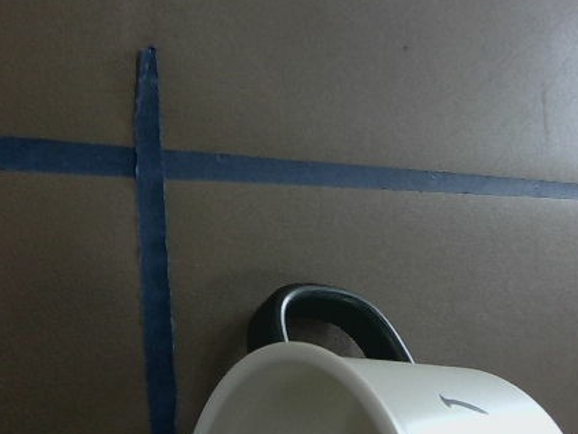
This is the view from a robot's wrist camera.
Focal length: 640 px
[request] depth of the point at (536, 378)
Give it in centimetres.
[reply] 31.9 cm
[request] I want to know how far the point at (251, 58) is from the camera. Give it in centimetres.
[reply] 24.2 cm
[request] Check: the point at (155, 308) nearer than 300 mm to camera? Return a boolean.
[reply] True
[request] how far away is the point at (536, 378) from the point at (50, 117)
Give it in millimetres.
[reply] 259 mm
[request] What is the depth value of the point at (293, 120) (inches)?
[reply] 9.8 in
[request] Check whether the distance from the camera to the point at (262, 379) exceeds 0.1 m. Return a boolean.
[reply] True
